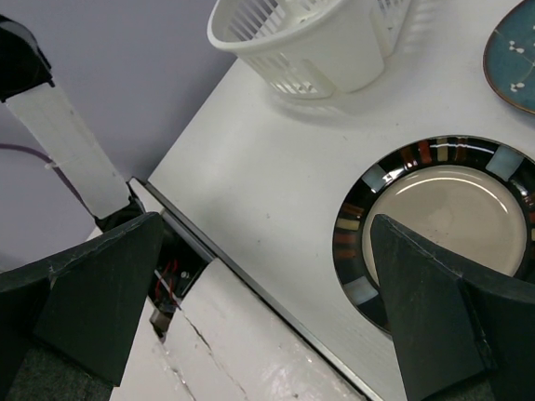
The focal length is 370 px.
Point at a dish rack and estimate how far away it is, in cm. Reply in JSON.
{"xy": [314, 31], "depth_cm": 45.3}
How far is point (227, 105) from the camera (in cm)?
77.7
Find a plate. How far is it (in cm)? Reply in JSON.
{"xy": [470, 193], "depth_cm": 37.0}
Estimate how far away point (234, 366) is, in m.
0.440
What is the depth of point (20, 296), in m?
0.071
